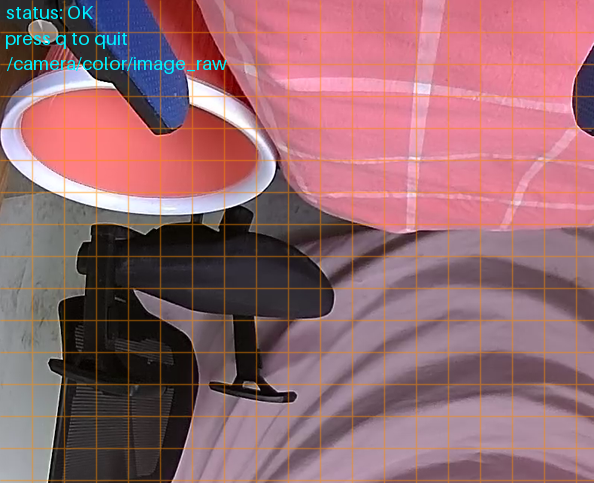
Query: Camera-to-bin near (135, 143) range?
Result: 52.8 centimeters
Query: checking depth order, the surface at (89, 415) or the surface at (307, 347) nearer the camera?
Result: the surface at (89, 415)
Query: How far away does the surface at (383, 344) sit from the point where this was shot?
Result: 115.8 centimeters
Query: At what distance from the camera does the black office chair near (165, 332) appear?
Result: 111.8 centimeters
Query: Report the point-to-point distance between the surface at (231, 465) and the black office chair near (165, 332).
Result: 41.4 centimeters
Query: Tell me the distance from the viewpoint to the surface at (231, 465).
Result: 117.1 centimeters
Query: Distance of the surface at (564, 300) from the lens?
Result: 103.3 centimeters
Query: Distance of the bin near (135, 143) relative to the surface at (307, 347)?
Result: 81.1 centimeters
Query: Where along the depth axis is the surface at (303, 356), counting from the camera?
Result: 119.7 centimeters
